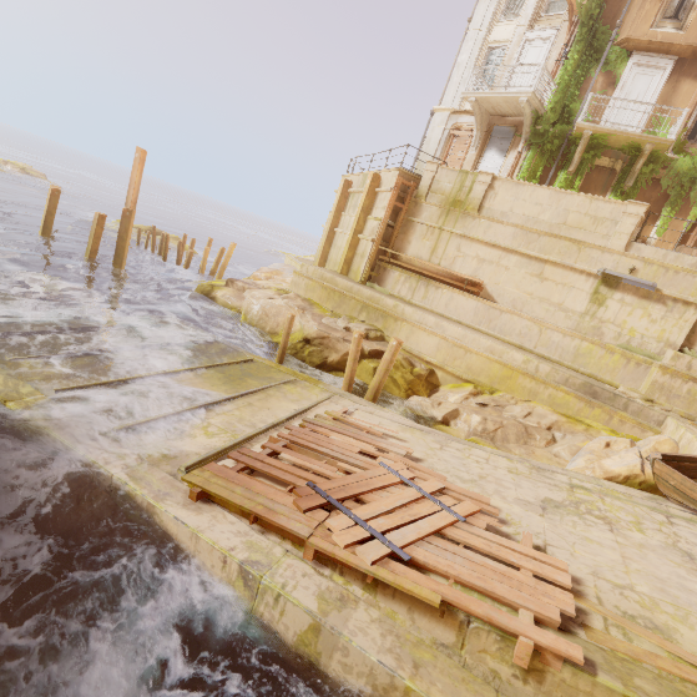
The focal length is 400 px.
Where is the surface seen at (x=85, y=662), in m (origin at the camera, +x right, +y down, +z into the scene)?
(-2.80, 3.35, 4.15)

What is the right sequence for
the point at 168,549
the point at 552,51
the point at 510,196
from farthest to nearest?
1. the point at 552,51
2. the point at 510,196
3. the point at 168,549

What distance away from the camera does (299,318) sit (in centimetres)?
1558

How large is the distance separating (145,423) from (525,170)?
19.2 meters

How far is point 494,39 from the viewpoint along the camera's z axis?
20581 mm

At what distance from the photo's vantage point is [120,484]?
5.65m

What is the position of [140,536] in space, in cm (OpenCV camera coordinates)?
(-293, 266, 553)

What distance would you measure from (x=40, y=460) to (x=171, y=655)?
3.75 m

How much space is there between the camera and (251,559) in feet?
15.9

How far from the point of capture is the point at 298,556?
16.9ft

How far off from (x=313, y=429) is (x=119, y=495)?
385 cm

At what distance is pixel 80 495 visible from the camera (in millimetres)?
5776

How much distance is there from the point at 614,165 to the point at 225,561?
21.3 m

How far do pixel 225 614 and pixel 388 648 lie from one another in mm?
2104

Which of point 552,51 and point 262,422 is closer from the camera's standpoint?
point 262,422

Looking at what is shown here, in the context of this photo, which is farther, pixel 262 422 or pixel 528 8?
pixel 528 8

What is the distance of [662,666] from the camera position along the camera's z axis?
4241 millimetres

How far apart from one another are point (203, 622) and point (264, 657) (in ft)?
2.81

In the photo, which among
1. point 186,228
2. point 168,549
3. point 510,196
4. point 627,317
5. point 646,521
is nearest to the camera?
point 168,549

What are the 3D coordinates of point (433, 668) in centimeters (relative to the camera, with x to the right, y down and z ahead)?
(89, 338, 413)

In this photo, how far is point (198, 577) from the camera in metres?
5.08

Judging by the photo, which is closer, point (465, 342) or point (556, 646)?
point (556, 646)

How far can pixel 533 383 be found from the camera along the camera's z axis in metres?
12.8
